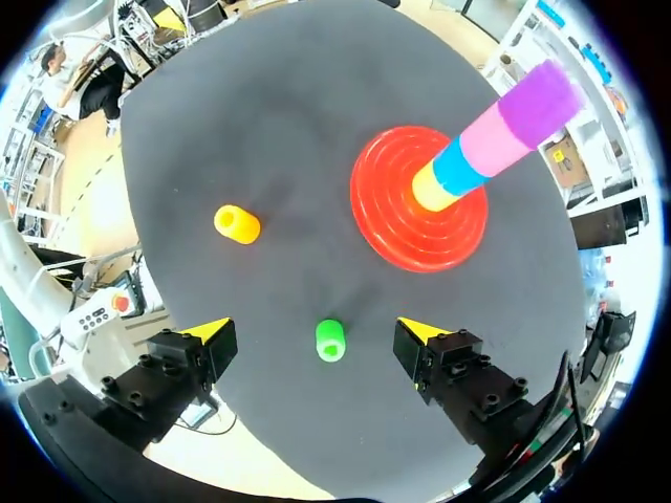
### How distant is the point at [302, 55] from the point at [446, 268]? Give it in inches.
Best guess: 14.7 in.

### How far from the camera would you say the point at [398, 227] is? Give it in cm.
20.4 cm.

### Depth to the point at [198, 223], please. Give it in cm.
It's about 23.4 cm away.

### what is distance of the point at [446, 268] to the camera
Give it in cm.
22.3 cm from the camera.

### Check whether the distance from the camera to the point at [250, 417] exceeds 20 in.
no

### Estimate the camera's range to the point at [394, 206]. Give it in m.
That's 0.206 m.

